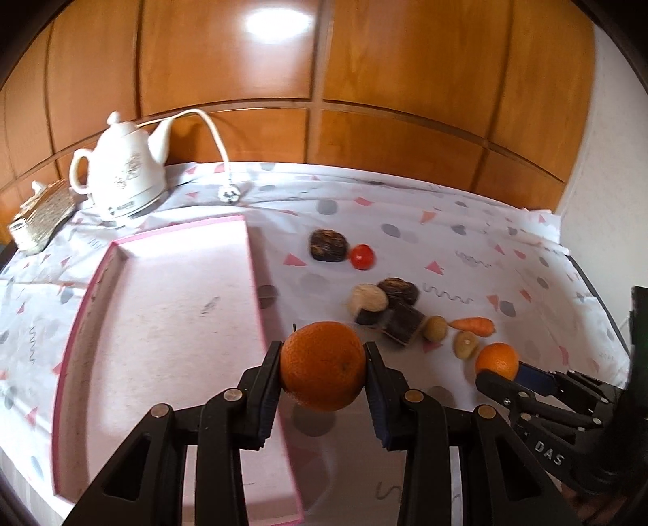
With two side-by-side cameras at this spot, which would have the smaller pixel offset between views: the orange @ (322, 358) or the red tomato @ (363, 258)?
The red tomato.
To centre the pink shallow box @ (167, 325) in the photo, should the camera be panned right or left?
Left.
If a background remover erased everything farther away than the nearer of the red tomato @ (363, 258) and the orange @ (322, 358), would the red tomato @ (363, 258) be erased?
Yes.
